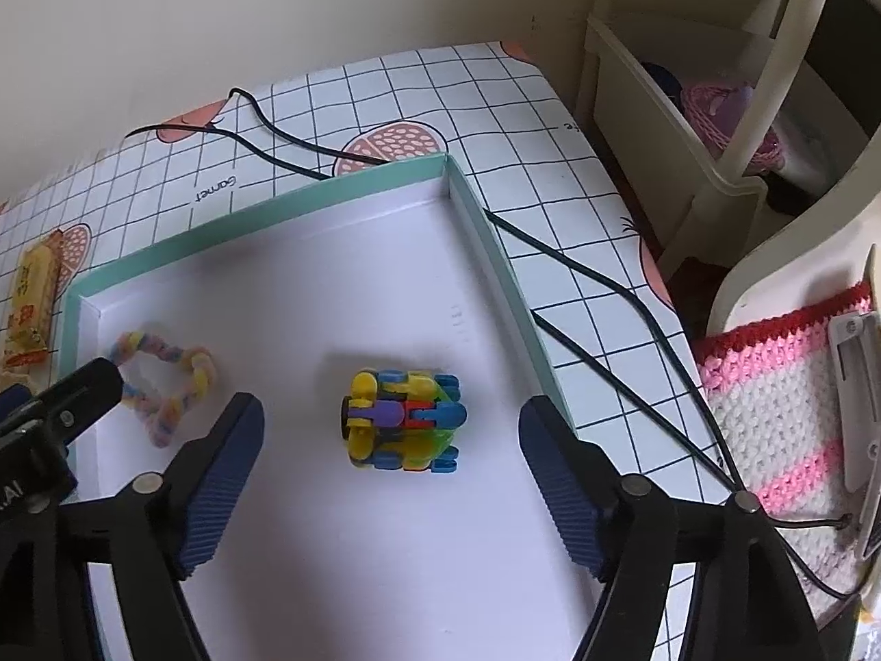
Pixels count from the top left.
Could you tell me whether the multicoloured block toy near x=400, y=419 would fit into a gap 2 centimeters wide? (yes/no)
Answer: no
